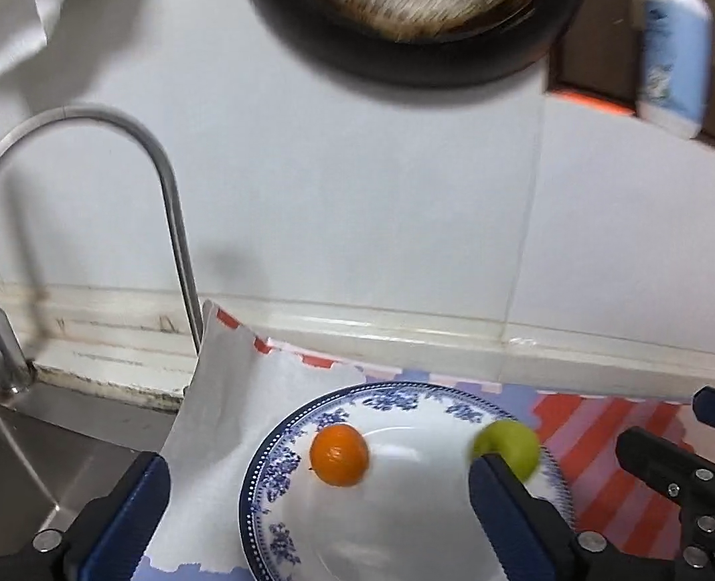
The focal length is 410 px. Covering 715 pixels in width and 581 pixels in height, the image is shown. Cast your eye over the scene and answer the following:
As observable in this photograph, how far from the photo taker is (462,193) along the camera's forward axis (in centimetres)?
28.6

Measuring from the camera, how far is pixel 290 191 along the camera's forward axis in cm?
30.2

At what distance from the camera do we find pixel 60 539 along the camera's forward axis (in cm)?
5.6

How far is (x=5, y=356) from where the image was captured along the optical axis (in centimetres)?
31.0

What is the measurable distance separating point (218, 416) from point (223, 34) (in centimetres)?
27.8

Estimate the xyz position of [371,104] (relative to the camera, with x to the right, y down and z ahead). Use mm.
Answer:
(12, -129, 264)

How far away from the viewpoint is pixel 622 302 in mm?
302

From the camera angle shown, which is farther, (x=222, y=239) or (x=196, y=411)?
(x=222, y=239)

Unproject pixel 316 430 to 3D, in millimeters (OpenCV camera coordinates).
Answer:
(-29, 101, 284)

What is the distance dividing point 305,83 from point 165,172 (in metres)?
0.12

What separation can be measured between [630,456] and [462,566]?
129 millimetres

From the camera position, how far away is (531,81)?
0.784 feet

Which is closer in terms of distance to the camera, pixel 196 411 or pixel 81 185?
pixel 196 411

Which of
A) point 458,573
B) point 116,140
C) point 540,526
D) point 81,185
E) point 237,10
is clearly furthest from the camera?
point 81,185

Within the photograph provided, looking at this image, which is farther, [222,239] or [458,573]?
[222,239]

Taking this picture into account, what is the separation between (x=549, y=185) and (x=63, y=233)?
44.6cm

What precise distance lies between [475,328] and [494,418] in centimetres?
7.6

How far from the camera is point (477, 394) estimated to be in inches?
12.75

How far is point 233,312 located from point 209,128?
162 millimetres

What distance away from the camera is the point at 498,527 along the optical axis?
0.280 ft

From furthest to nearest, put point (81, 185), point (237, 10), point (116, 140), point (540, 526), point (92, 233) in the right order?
point (92, 233) > point (81, 185) > point (116, 140) > point (237, 10) > point (540, 526)

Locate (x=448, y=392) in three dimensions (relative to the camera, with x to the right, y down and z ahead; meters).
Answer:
(0.074, 0.081, 0.321)

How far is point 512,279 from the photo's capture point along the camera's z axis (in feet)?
1.02
